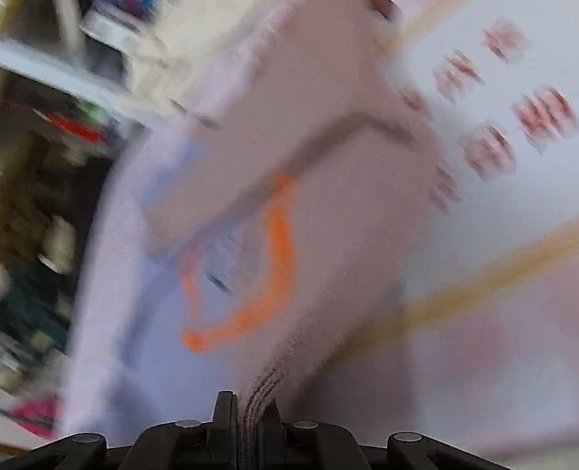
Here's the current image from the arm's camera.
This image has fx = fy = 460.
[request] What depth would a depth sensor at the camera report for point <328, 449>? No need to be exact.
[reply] Around 0.08 m
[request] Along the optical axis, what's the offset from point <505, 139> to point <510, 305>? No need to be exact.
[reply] Around -0.03 m
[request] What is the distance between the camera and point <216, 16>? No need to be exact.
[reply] Around 0.60 m
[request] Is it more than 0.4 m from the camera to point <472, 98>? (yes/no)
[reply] No
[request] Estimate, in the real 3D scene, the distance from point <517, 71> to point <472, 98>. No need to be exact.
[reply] Around 0.03 m
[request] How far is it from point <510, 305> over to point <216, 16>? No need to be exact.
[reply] Around 0.56 m
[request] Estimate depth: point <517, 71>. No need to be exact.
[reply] Around 0.23 m
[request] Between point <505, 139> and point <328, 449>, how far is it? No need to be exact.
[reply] Around 0.20 m
